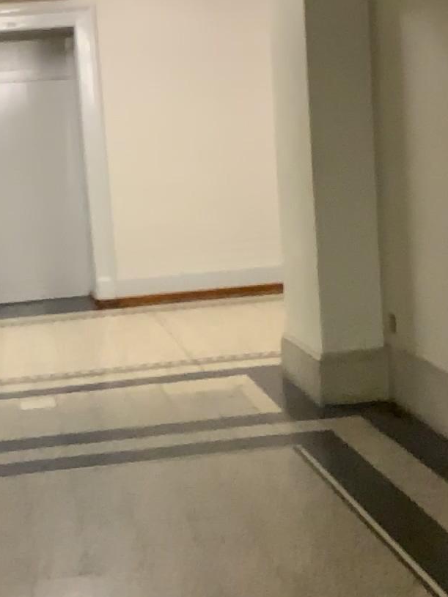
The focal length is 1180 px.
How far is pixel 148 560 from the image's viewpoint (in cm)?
396

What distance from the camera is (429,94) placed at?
196 inches

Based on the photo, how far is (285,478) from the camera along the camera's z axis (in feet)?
15.6

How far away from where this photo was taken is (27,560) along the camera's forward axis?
13.2 ft

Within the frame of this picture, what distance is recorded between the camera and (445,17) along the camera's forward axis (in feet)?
15.7
